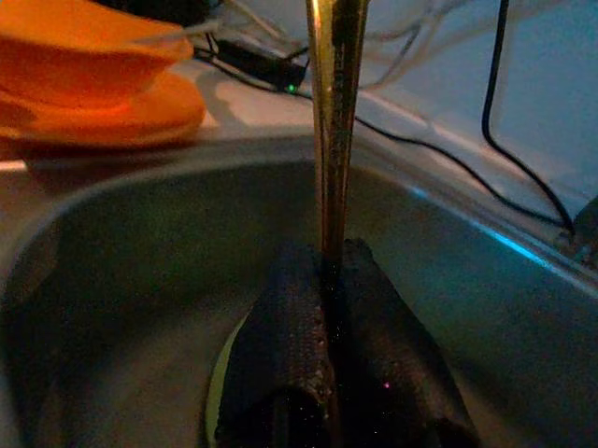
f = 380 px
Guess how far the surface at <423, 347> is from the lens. It's about 0.062 meters away.
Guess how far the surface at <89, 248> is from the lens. It's about 0.227 meters away.
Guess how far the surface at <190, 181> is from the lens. It's about 0.282 meters away.
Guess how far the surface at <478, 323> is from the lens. It's about 0.343 meters away.
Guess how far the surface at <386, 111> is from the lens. It's about 0.472 meters away.
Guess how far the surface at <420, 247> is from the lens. It's about 0.367 meters away.
